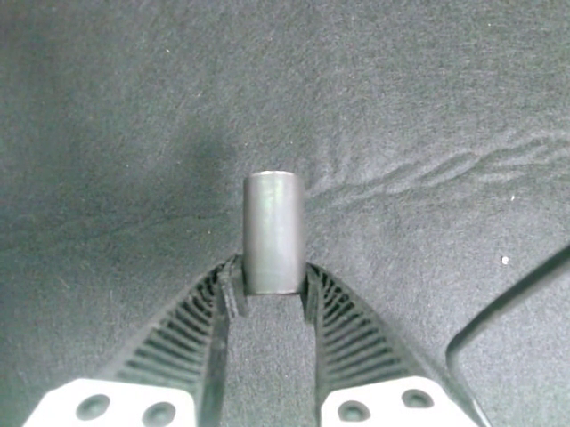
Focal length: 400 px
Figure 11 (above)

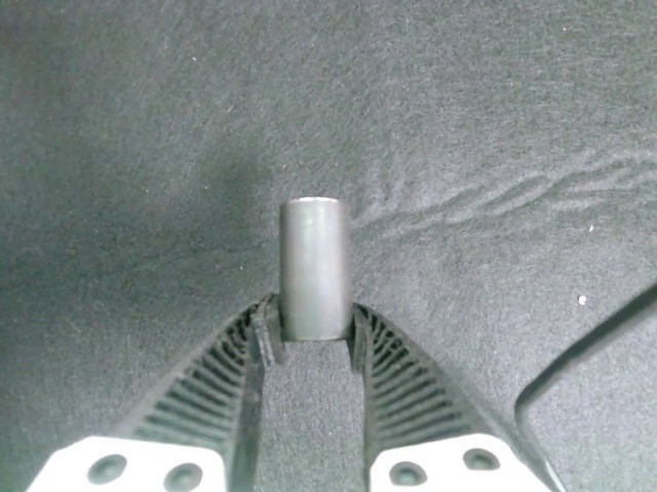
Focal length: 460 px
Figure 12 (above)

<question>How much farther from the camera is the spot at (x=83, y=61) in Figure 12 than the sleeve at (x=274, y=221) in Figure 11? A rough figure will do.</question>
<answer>43 mm.</answer>
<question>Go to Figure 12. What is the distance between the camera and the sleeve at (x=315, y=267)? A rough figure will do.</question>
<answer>128 mm.</answer>
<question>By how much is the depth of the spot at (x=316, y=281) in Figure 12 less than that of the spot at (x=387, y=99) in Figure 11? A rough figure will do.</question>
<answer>42 mm.</answer>
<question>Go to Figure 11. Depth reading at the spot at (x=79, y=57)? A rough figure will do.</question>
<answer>168 mm.</answer>
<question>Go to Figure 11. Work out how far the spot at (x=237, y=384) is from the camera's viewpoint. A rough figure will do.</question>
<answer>170 mm.</answer>
